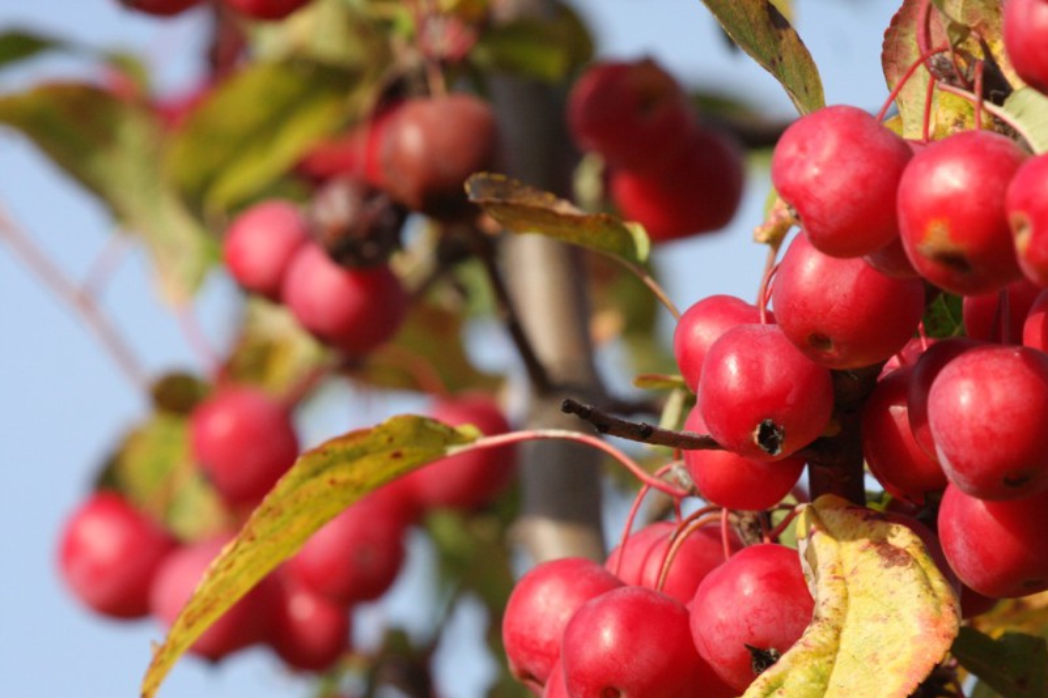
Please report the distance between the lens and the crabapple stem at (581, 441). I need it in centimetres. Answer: It's 42.9 centimetres away.
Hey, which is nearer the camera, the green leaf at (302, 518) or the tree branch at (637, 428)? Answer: The tree branch is closer.
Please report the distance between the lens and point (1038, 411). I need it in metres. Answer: 0.329 metres from the camera.
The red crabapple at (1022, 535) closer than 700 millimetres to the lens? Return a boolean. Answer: true
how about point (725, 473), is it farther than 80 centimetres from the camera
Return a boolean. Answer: false
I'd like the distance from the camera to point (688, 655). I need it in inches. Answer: I'd say 14.6 inches.
